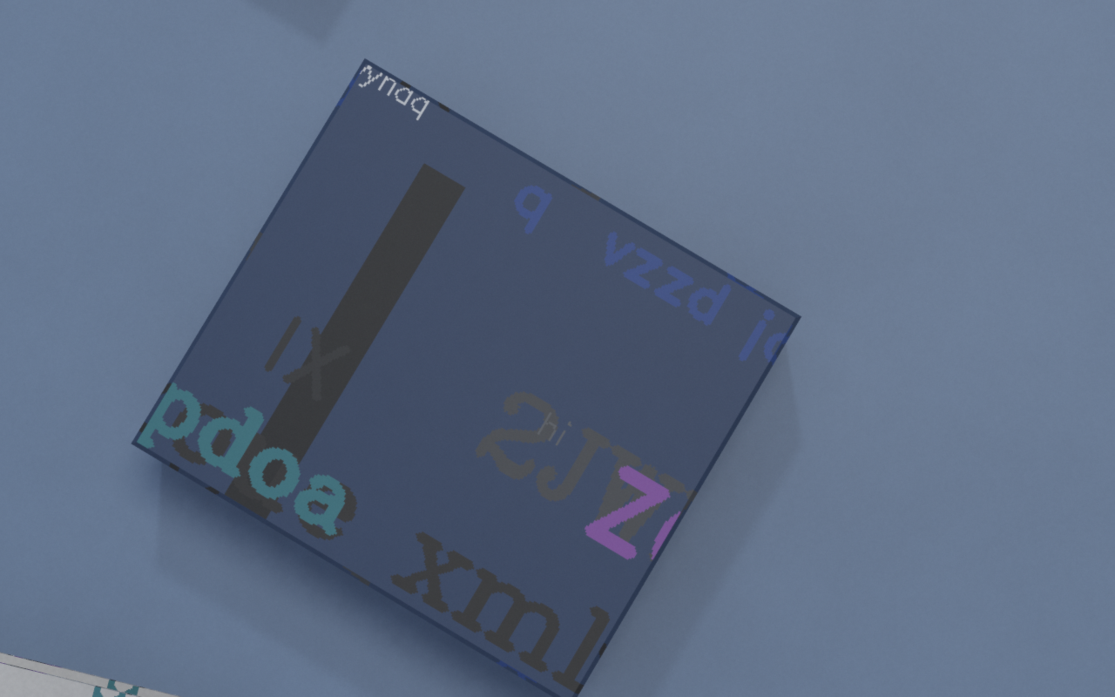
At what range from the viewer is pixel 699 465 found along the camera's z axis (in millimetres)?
336

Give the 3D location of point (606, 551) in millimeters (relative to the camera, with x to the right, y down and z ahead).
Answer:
(8, 33, 335)

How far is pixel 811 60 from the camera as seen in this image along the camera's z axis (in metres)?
0.368

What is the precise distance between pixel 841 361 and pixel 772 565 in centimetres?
3.8

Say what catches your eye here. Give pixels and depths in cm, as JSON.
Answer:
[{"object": "box", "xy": [467, 382], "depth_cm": 33.7}]

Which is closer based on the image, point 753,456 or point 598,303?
point 598,303

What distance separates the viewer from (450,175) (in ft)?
1.111

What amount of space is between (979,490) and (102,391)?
0.505ft

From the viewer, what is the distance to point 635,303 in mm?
337

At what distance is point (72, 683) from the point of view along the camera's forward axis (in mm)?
350

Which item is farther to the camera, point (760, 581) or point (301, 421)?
point (760, 581)

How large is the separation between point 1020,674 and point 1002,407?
46mm

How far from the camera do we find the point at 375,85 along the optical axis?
1.114 ft

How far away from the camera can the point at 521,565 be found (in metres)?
0.335

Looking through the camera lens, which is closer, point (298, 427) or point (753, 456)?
point (298, 427)

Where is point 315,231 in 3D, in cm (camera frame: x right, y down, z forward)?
(-3.9, -1.9, 33.8)

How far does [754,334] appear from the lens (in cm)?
33.7

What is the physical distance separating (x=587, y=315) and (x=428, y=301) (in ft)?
0.085
